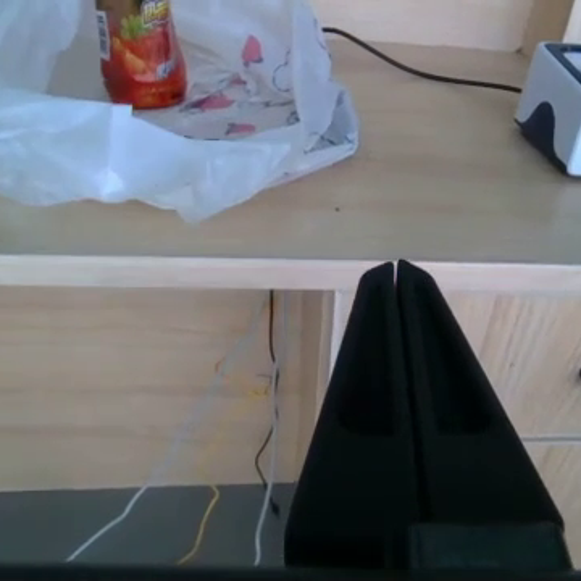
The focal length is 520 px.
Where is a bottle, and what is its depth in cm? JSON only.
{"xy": [141, 54], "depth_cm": 38.8}
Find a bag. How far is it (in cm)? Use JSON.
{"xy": [47, 131], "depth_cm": 21.9}
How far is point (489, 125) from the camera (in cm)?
42.7
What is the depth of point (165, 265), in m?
0.26
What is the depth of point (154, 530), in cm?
108.1
